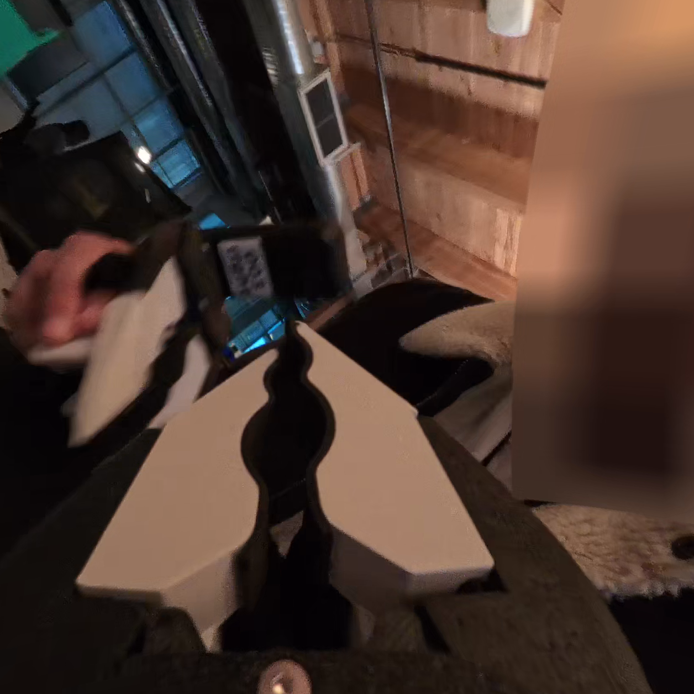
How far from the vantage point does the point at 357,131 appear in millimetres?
4590

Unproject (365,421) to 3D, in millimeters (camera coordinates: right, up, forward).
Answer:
(3, -17, 96)

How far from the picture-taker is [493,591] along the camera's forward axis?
65 mm

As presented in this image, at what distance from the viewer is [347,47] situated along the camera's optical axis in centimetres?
429.0

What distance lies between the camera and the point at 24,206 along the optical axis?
109.6cm

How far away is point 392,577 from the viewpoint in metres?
0.065

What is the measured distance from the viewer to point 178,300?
216 millimetres

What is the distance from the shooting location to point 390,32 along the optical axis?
380.6 centimetres

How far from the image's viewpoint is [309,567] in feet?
0.983

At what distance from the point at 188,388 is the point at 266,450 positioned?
15.8cm

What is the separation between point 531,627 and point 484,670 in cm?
1.2

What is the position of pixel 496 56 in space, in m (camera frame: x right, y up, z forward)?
(0.930, 1.877, 3.229)

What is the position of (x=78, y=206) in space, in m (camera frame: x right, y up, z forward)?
(-0.727, 0.368, 1.140)

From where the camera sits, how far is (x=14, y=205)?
1.090 m
